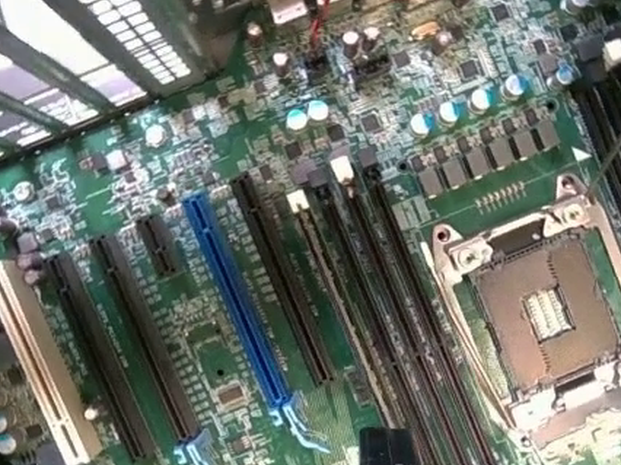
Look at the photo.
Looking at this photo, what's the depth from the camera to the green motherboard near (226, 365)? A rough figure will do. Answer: roughly 24 cm
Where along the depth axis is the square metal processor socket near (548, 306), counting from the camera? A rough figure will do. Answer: roughly 23 cm
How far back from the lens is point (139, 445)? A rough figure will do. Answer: roughly 23 cm
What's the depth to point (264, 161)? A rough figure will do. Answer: roughly 24 cm
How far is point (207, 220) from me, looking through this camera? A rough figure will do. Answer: roughly 23 cm
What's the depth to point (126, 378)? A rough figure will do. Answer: roughly 24 cm
